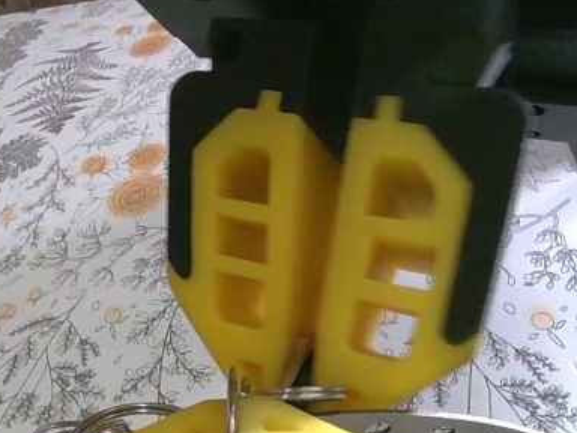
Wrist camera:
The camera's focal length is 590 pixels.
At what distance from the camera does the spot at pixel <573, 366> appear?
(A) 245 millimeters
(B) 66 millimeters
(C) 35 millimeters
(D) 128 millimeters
A
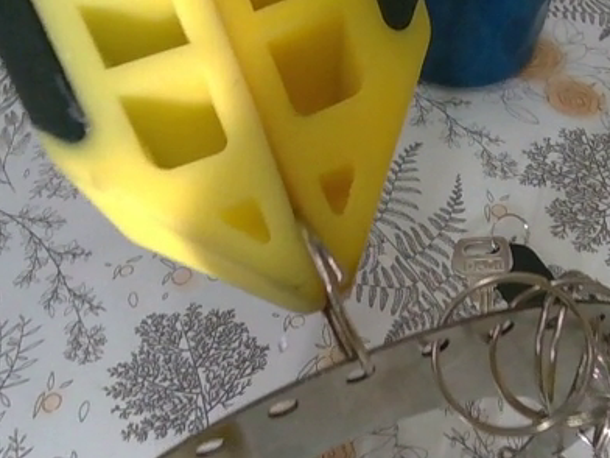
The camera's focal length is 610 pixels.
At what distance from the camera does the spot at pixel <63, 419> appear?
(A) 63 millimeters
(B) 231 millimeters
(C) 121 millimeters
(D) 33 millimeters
B
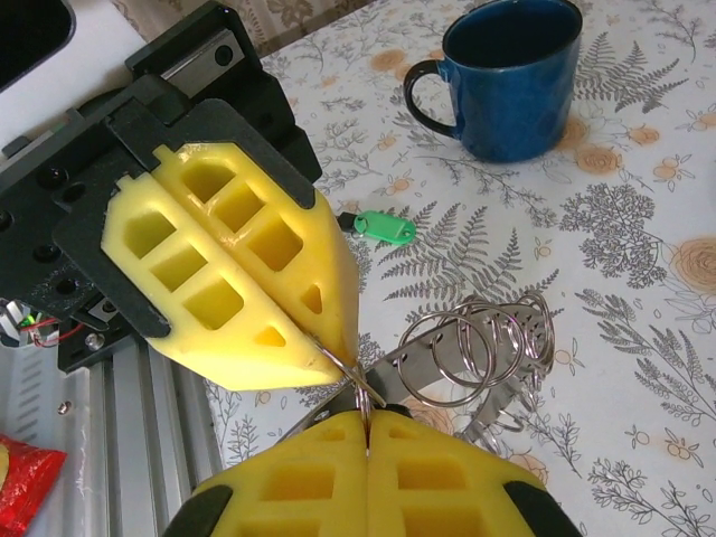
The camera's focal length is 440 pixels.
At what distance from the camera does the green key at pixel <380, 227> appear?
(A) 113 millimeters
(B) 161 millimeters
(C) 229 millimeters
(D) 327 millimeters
D
